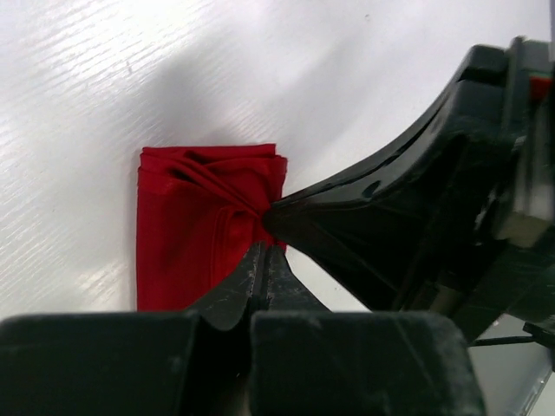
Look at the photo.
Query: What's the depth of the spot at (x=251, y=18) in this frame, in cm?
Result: approx. 18.7 centimetres
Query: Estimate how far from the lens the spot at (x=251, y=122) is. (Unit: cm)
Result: approx. 20.1 centimetres
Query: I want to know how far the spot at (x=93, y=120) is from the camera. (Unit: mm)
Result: approx. 155 millimetres
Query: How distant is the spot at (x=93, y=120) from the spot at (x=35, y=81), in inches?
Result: approx. 1.0 inches
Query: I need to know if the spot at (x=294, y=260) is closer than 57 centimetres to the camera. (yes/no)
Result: yes
